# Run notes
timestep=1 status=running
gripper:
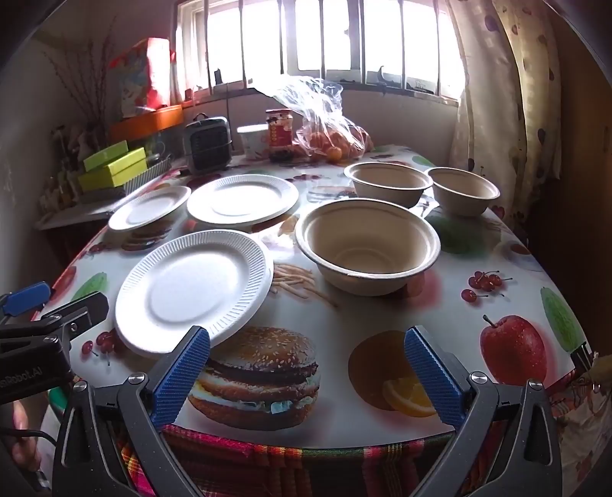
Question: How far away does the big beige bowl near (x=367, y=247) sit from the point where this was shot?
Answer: Around 25.3 centimeters.

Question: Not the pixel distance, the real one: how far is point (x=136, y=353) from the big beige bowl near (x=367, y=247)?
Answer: Around 25.0 centimeters.

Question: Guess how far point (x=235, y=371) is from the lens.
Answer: Around 14.9 centimeters.

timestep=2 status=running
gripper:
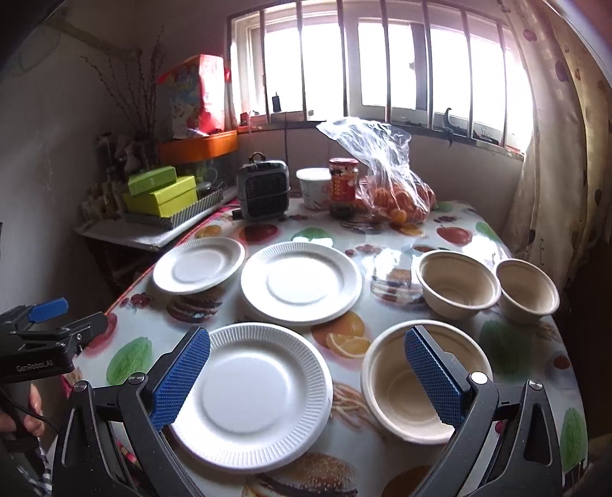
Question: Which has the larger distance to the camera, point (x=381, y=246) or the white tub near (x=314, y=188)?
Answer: The white tub near (x=314, y=188).

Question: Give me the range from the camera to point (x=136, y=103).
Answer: Around 66.4 centimeters.

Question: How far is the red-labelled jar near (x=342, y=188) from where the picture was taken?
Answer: Around 49.6 centimeters.

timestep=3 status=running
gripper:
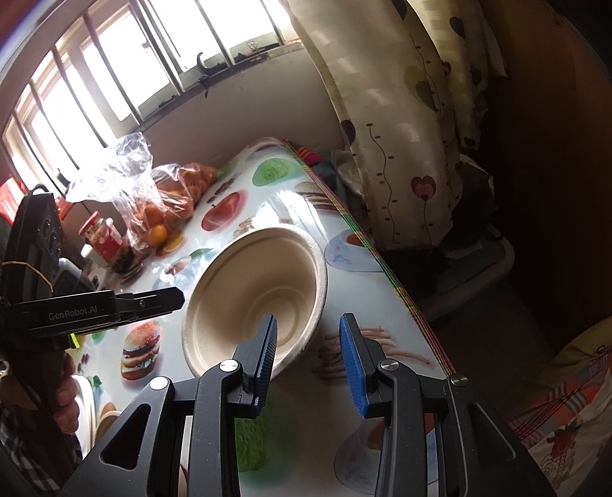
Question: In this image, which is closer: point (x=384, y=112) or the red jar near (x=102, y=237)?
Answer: Point (x=384, y=112).

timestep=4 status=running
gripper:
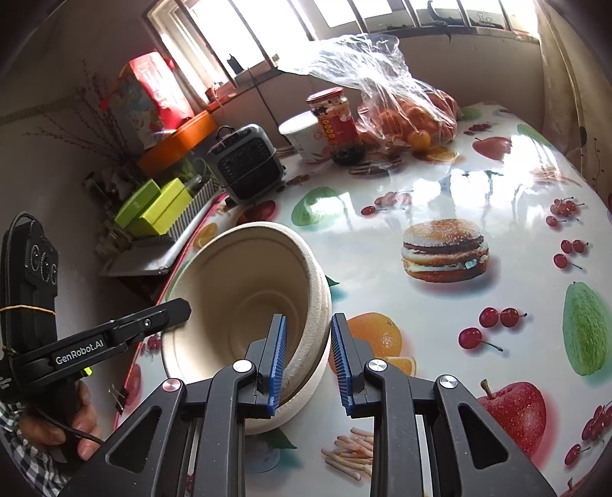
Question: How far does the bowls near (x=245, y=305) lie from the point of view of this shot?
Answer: Around 18.8 centimeters.

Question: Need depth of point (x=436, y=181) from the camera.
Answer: Around 27.4 centimeters.

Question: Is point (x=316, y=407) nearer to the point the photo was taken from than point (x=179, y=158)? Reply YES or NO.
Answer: YES.

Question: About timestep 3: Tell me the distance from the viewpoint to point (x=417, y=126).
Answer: Around 27.2 centimeters.

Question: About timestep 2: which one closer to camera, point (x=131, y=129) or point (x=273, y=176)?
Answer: Point (x=273, y=176).

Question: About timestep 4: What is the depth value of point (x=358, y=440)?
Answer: Around 13.6 centimeters.

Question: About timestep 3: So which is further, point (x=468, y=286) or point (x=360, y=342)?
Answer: Point (x=468, y=286).

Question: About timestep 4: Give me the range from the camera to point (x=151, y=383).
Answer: Around 25.7 centimeters.

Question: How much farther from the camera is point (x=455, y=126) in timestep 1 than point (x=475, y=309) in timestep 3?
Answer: 10.6 centimeters.

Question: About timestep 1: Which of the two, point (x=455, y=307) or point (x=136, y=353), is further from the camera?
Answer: Point (x=455, y=307).

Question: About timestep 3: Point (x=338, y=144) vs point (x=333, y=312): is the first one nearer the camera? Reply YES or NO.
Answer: NO.

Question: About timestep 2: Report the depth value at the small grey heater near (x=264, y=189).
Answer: Around 49.7 centimeters.

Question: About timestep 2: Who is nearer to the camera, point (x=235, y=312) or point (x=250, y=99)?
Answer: Point (x=235, y=312).

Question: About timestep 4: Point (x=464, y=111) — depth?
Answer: Around 36.2 centimeters.

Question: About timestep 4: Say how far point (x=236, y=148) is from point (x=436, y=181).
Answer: Around 32.0 centimeters.

